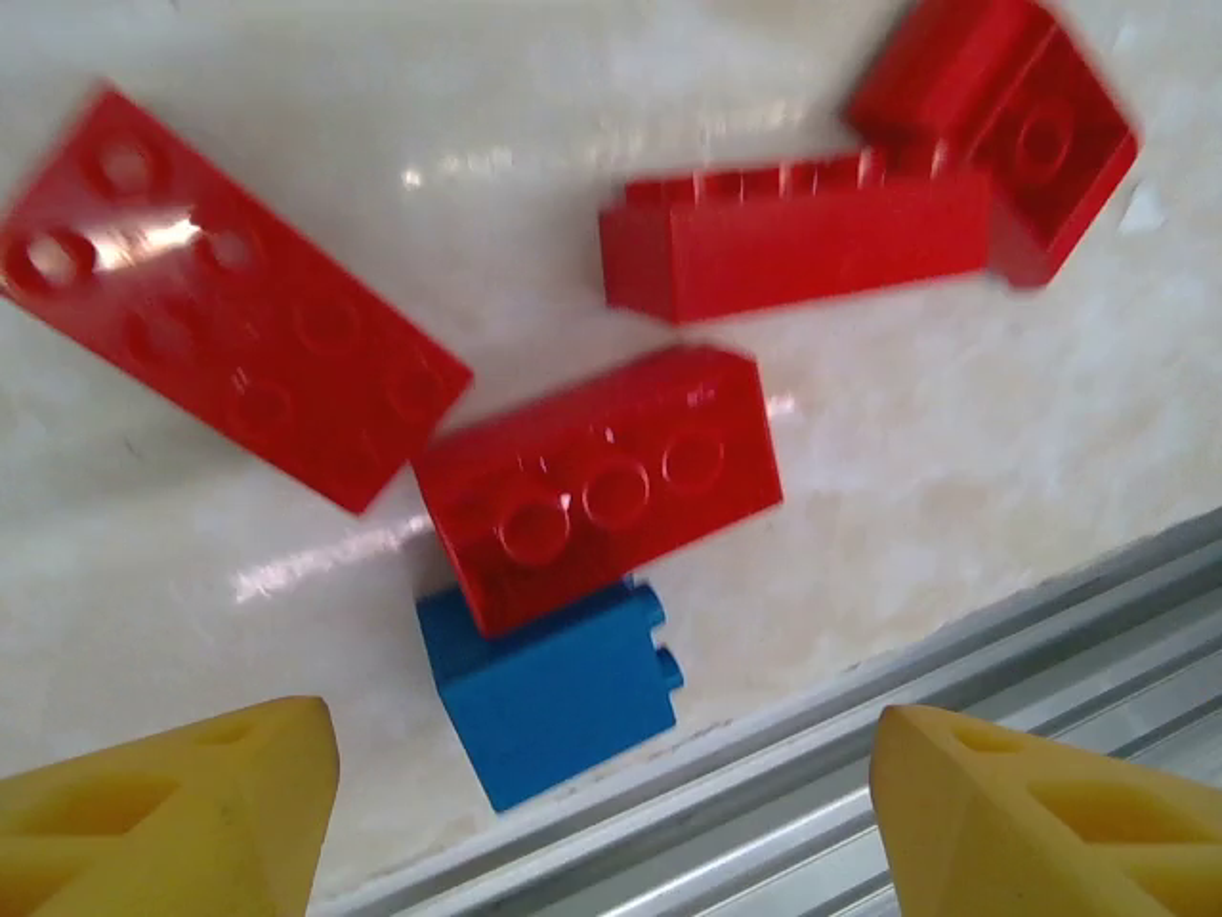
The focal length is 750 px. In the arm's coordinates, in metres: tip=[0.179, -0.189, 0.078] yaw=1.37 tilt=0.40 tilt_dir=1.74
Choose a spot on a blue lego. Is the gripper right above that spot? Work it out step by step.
Blue lego: at (545, 702)
Going straight down, the gripper lands at: (511, 583)
Offset right in the image ≈ 0.003 m
Offset up in the image ≈ -0.021 m
Image right, in the arm's axes = (cos(yaw), sin(yaw)) = (cos(1.37), sin(1.37)) = (0.199, 0.980)
Image up, in the arm's axes = (-sin(yaw), cos(yaw)) = (-0.980, 0.199)
Move = offset right × image right + offset up × image up = 0.003 × (0.199, 0.980) + (-0.021) × (-0.980, 0.199) = (0.021, -0.001) m
Goal = tip + move = (0.179, -0.189) + (0.021, -0.001) = (0.200, -0.190) m
Length of the move = √(0.021² + (-0.001)²) = 0.021 m
Lined up (within 0.02 m)? 0.021 ≥ 0.02, so no
